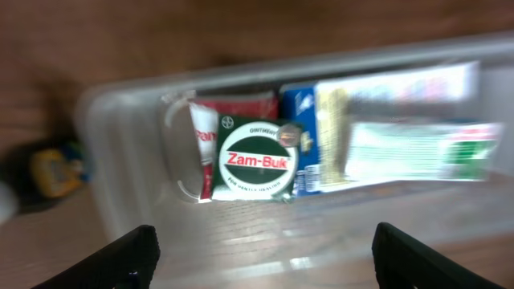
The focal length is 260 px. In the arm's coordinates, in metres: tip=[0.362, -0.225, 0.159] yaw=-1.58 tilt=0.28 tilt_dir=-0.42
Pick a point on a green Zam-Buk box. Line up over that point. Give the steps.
Green Zam-Buk box: at (258, 144)
Spot straight below the gripper: (242, 166)
Offset right in the picture ≈ 0.011 m
Offset up in the picture ≈ 0.016 m
Picture right, in the arm's axes = (cos(yaw), sin(yaw)) = (cos(-1.58), sin(-1.58)) = (-0.009, -1.000)
Picture up, in the arm's axes = (-sin(yaw), cos(yaw)) = (1.000, -0.009)
Move = offset right * picture right + offset up * picture up = 0.011 * (-0.009, -1.000) + 0.016 * (1.000, -0.009) = (0.016, -0.011) m
Target = tip + move = (0.362, -0.225) + (0.016, -0.011) = (0.378, -0.236) m
Length of the move = sqrt(0.016^2 + (-0.011)^2) = 0.019 m
Lined up before moving (within 0.02 m)? 0.019 < 0.02, so yes
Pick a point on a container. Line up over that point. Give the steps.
Container: at (233, 243)
Spot straight below the gripper: (242, 166)
Offset right in the picture ≈ -0.006 m
Offset up in the picture ≈ -0.107 m
Picture right, in the arm's axes = (cos(yaw), sin(yaw)) = (cos(-1.58), sin(-1.58)) = (-0.009, -1.000)
Picture up, in the arm's axes = (-sin(yaw), cos(yaw)) = (1.000, -0.009)
Move = offset right * picture right + offset up * picture up = -0.006 * (-0.009, -1.000) + (-0.107) * (1.000, -0.009) = (-0.107, 0.007) m
Target = tip + move = (0.362, -0.225) + (-0.107, 0.007) = (0.255, -0.218) m
Length of the move = sqrt((-0.107)^2 + 0.007^2) = 0.107 m
Lined up before moving (within 0.02 m)? 0.107 >= 0.02, so no
